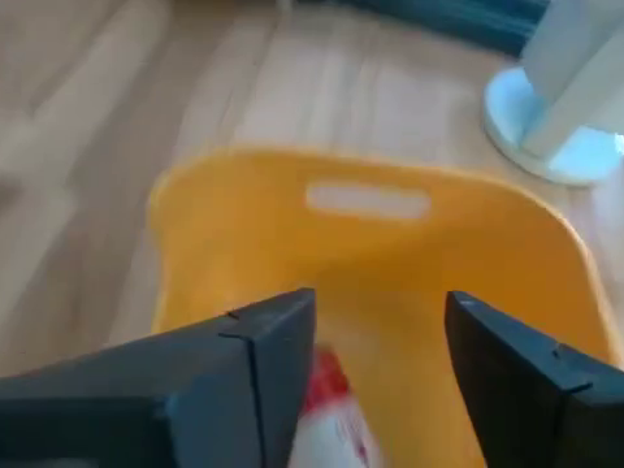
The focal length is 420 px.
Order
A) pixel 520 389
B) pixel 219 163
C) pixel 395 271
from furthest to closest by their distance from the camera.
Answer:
pixel 395 271 → pixel 219 163 → pixel 520 389

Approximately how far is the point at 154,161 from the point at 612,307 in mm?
263

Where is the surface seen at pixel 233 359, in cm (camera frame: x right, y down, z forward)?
(-1.1, 1.8, 6.1)

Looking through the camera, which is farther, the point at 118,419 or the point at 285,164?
the point at 285,164

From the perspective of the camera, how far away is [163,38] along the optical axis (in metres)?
0.282

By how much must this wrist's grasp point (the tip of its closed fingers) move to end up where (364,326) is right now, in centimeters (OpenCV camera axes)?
(0.5, 2.4, 8.6)

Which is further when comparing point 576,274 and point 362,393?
point 362,393

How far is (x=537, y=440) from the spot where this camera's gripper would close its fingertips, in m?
0.050

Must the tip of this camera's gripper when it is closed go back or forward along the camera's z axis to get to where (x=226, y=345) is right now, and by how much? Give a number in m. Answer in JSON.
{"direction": "back", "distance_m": 0.043}

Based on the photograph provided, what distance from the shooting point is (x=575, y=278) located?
0.455 ft

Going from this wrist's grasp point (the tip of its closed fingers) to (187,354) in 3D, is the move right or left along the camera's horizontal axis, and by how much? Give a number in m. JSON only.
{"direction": "left", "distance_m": 0.036}

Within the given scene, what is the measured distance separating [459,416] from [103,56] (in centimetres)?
28.2

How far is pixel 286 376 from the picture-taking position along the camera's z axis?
3.01 inches

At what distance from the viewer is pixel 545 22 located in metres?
0.234

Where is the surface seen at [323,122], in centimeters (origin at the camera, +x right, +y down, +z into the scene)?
(0.7, -6.9, 26.2)

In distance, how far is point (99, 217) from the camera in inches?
8.25

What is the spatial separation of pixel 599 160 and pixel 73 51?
338 millimetres

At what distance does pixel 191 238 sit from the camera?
14.7 cm

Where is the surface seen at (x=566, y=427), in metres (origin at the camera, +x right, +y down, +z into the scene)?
(0.035, 0.027, 0.055)

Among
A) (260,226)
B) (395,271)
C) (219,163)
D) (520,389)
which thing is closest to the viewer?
(520,389)

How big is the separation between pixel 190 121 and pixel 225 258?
0.115 meters

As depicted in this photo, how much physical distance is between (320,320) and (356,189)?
7.1 cm

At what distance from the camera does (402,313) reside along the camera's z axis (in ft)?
0.650

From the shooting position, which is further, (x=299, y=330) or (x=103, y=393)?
(x=299, y=330)

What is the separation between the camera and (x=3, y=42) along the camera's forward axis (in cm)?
26.0

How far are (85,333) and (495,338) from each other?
6.60 inches

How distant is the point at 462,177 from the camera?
0.480 ft
